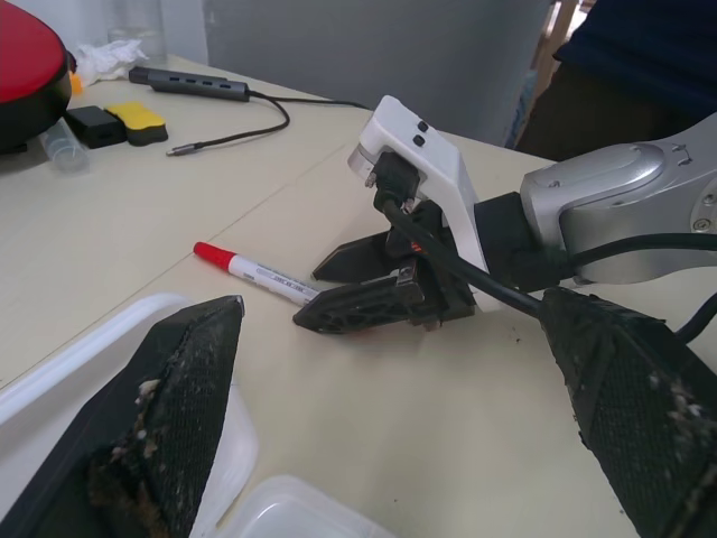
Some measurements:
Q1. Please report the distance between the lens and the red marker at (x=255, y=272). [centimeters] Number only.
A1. 28.4

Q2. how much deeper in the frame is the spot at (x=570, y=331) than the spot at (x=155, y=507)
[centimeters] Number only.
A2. 2.9

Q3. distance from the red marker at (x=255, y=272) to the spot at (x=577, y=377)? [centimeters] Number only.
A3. 22.6

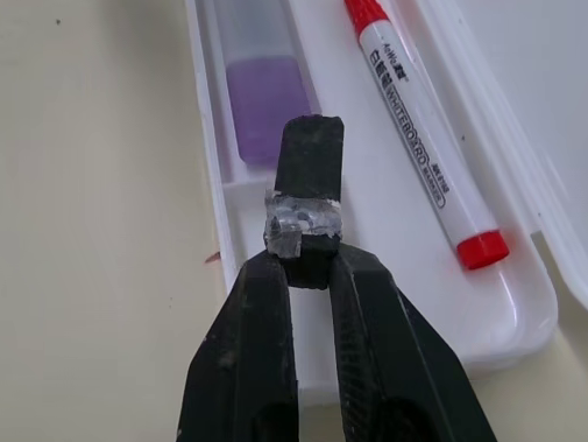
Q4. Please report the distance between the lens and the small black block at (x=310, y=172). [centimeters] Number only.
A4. 9.9

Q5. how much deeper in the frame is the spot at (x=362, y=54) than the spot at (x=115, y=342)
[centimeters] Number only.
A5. 4.7

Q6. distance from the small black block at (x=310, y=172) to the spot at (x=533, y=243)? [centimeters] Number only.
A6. 7.8

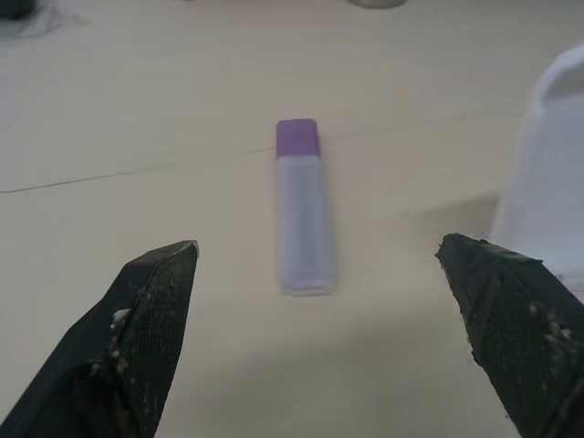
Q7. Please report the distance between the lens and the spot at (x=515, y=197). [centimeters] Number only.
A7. 12.8

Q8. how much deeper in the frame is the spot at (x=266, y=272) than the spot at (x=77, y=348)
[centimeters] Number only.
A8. 11.8

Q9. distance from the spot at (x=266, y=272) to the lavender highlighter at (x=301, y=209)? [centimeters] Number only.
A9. 4.0

